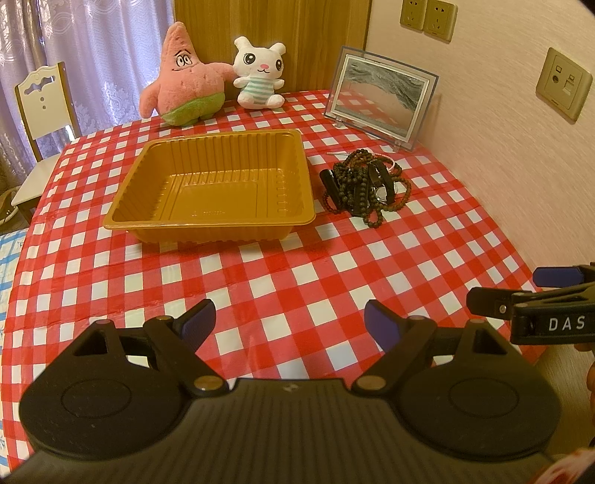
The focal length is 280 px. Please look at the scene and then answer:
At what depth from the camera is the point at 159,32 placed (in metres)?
1.006

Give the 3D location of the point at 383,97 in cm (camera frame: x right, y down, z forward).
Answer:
(18.9, -28.0, 49.3)

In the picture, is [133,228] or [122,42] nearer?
[133,228]

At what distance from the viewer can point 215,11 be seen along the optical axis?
1.524 ft

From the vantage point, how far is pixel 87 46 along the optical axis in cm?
86.1

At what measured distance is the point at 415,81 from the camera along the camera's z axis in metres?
0.441

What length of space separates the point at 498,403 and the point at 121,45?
164.0cm

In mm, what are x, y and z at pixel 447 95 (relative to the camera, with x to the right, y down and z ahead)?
(314, -282, 442)

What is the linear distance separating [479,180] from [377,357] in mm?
387

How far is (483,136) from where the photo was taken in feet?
1.278

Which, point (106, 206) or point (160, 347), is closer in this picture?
point (160, 347)

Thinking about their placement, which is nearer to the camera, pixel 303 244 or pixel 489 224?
pixel 303 244

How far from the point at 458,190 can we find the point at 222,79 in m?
0.551

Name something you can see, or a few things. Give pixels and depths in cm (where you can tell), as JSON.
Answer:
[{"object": "white chair", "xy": [43, 108]}, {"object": "white bunny plush", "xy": [260, 75], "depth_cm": 54.8}, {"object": "pink starfish plush", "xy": [182, 82], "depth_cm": 47.9}, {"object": "empty golden plastic tray", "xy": [212, 188], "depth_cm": 43.0}]

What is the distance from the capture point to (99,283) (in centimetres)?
30.8

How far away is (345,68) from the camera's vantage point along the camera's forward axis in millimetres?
509

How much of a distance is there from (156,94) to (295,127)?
311 mm

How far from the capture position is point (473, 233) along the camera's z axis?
38.7 centimetres
